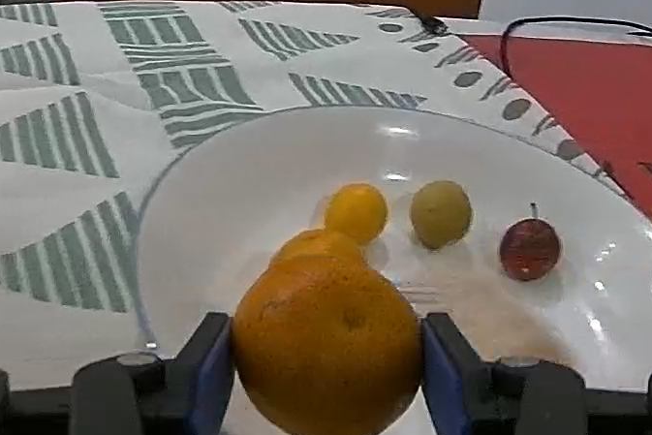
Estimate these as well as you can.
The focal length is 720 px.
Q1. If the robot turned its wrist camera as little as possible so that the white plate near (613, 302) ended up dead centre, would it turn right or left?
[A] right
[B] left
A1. A

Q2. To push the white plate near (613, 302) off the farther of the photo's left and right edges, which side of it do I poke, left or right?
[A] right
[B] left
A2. A

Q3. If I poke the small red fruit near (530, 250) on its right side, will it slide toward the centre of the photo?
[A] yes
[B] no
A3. A

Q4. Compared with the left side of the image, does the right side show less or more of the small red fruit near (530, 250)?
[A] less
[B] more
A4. B

